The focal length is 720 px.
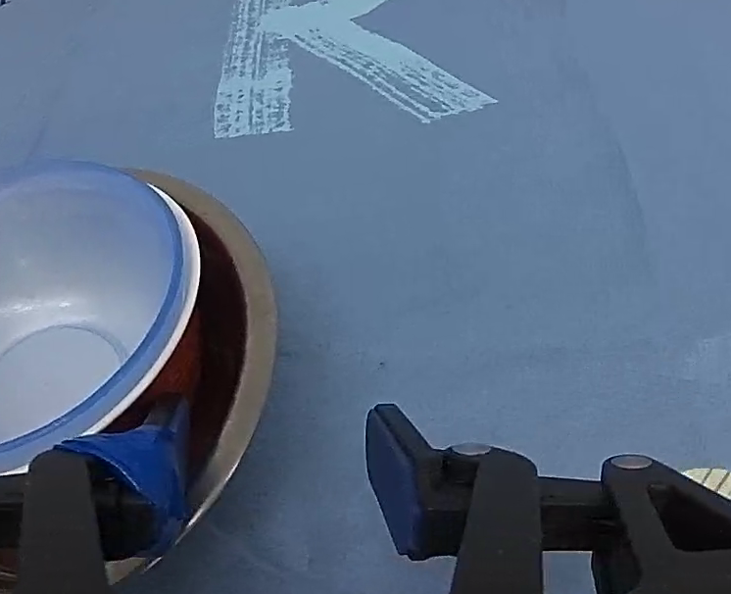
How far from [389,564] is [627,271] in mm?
116

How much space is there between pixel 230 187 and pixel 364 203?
5.3 cm

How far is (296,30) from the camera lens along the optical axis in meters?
0.34

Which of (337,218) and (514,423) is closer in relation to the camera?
(514,423)

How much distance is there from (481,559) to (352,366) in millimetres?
143

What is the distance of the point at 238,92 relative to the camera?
0.31 metres

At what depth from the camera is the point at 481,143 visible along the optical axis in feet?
0.88

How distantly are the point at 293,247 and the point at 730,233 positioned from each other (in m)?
0.15

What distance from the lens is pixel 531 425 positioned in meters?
0.19

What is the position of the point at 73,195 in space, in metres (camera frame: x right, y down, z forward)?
(-0.075, -0.025, 0.176)

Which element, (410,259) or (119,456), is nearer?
(119,456)

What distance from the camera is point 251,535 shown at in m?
0.18

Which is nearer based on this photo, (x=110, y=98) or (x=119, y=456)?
(x=119, y=456)

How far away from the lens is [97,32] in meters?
0.38

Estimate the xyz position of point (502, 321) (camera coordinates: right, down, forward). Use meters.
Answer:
(0.041, 0.008, 0.216)

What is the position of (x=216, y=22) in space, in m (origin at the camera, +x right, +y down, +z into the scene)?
(-0.077, -0.144, 0.360)

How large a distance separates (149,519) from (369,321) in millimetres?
132

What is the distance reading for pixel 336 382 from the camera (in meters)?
0.21

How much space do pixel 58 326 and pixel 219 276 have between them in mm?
52

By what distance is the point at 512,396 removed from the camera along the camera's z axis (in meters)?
0.20

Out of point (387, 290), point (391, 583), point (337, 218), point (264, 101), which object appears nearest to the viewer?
point (391, 583)

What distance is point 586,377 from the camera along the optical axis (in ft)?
0.66

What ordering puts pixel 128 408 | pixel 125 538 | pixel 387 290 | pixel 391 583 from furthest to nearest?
pixel 387 290 → pixel 391 583 → pixel 128 408 → pixel 125 538
